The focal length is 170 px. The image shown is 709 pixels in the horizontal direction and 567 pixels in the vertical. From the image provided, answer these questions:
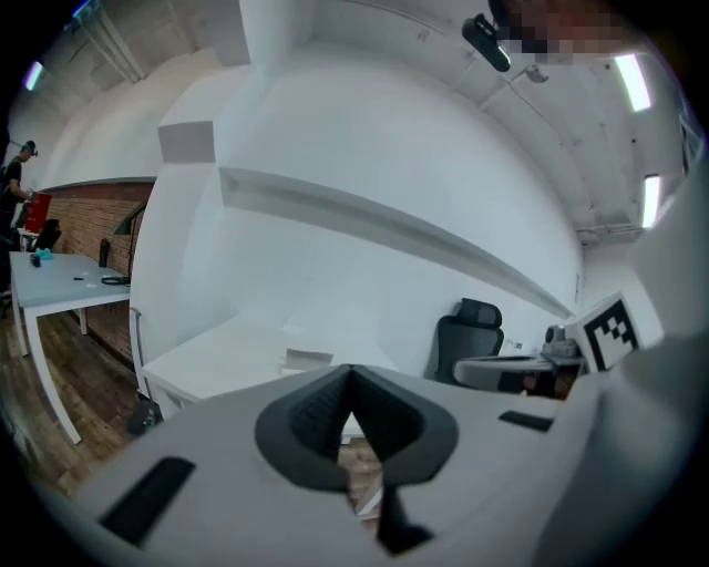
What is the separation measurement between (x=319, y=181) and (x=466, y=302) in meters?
1.158

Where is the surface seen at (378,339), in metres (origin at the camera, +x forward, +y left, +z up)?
(0.961, -0.143, -0.337)

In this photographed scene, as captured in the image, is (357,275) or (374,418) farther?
(357,275)

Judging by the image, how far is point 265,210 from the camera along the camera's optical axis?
0.799m

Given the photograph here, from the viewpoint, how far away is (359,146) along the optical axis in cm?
72.6

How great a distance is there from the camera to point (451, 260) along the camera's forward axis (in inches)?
41.89

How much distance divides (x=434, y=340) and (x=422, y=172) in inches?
42.17

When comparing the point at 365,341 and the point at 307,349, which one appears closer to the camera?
the point at 307,349

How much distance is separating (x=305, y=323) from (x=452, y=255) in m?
1.058

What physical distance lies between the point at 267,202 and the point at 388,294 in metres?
0.858

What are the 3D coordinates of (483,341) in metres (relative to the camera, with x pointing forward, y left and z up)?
(0.978, -0.917, -0.417)

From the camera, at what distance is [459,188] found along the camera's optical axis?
869 mm

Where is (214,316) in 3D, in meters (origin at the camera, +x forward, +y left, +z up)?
(0.751, 0.767, -0.182)

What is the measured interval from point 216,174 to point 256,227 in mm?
350

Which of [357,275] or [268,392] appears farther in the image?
[357,275]

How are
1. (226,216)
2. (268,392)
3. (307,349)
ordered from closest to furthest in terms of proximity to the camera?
(268,392) < (307,349) < (226,216)

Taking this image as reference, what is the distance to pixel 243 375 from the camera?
0.380m

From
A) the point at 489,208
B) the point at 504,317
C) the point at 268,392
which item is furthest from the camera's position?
the point at 504,317

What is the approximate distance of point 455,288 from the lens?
1080 millimetres

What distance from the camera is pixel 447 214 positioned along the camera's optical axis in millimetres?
850

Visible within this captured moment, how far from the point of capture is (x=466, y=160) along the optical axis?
2.912 feet

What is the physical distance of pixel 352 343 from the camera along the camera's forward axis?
874 mm

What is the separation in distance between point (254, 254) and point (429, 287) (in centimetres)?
105.3
